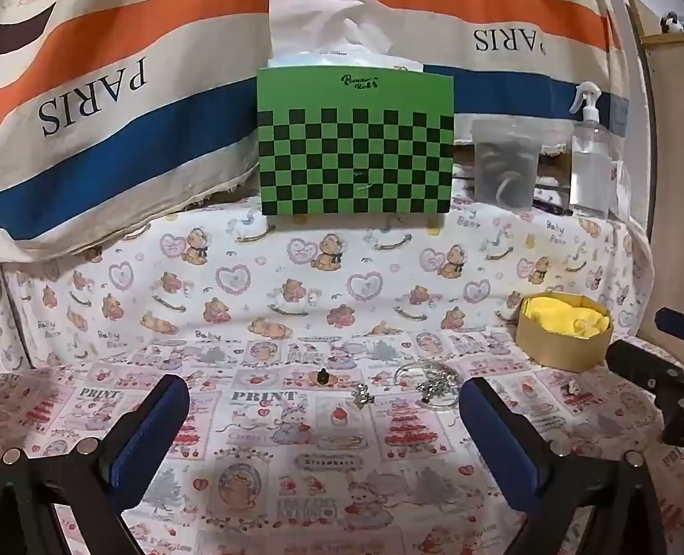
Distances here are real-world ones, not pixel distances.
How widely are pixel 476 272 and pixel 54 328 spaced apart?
1.813 ft

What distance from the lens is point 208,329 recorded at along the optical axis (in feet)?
1.06

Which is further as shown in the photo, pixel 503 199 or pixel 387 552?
pixel 503 199

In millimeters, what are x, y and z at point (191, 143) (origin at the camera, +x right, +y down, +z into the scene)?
(-145, -132, 266)

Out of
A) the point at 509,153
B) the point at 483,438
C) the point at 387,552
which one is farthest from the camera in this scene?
the point at 509,153

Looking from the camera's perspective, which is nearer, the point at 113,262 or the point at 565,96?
the point at 113,262

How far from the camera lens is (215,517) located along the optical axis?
13.6 centimetres

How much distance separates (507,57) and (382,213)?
0.999ft

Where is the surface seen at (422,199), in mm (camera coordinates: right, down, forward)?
(74, -71, 279)

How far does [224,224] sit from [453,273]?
24.1cm

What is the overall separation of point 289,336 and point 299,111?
228mm

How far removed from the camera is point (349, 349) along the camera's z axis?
0.32 m

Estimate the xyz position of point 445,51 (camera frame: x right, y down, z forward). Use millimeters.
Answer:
(138, -290, 320)

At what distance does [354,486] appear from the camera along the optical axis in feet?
0.54

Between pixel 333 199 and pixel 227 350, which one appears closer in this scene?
pixel 333 199

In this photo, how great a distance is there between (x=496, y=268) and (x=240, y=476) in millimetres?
326

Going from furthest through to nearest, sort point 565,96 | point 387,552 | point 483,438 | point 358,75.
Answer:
point 565,96 → point 358,75 → point 387,552 → point 483,438

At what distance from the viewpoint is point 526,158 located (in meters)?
0.31

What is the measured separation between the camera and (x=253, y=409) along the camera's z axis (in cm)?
22.8

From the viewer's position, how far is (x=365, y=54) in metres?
0.27

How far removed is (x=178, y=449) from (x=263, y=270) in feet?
0.60

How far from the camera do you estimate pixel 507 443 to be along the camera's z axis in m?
0.07

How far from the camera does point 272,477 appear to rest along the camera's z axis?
17.0 cm
